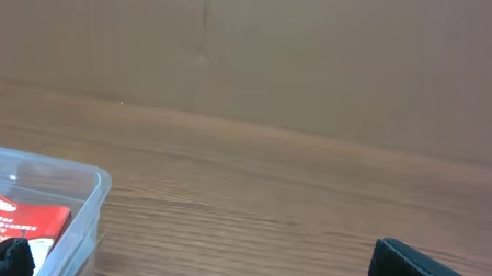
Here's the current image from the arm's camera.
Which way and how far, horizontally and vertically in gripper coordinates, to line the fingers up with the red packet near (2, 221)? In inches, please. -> left by 5.5 inches; down by 3.8 inches
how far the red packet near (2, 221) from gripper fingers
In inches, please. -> 8.5 inches
